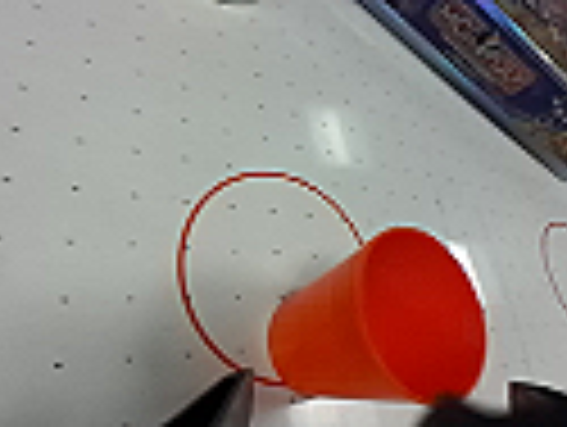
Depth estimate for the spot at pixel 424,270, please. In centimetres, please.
19.1cm.
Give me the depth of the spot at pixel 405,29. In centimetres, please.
The spot at pixel 405,29 sits about 39.1cm away.
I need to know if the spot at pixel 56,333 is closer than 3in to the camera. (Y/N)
N.
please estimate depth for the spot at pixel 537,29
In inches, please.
It's 15.6in away.
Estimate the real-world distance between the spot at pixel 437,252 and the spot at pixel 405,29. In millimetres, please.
That's roughly 291mm.
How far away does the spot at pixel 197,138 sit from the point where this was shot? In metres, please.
0.241m or so.
